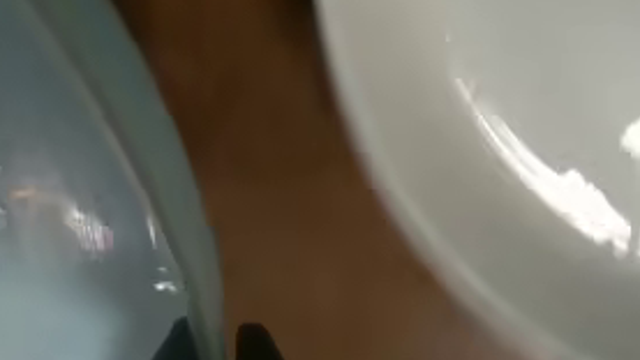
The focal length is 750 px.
Who is nearer to the camera, the spot at pixel (481, 319) or the spot at pixel (287, 1)?
=> the spot at pixel (287, 1)
Checking: how far is the spot at pixel (629, 199) from my camera right now?
=> 12.4cm
Which is further into the scene, the spot at pixel (313, 220) or the spot at pixel (486, 105)?
=> the spot at pixel (313, 220)
camera to the spot at pixel (375, 100) distance pls
=> 10.9cm
Length of the straight line joining the spot at pixel (287, 1) and the spot at pixel (313, 220)?
=> 4.3cm
Camera-to-spot at pixel (548, 24) range?
=> 10.6cm
How far apart, point to point, are the spot at pixel (481, 319) and the spot at pixel (375, 100)?
=> 6.0cm
